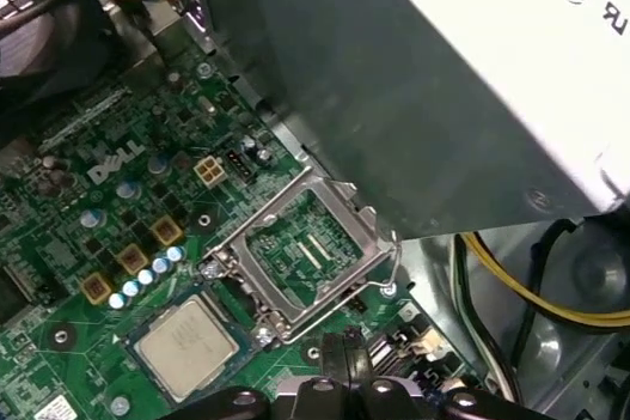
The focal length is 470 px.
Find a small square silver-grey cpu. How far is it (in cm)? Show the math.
Pixel: (185, 346)
Endpoints: (152, 374), (222, 323)
Size in the image = sqrt((222 - 152)^2 + (374 - 323)^2) = 87 px
Actual size ≈ 3.4 cm
Distance = focal length * actual size / size in the image = 470 * 3.4 / 87 = 18.4 cm
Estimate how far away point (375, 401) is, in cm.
10.4
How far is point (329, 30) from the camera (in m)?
0.121
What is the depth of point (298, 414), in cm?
9.5
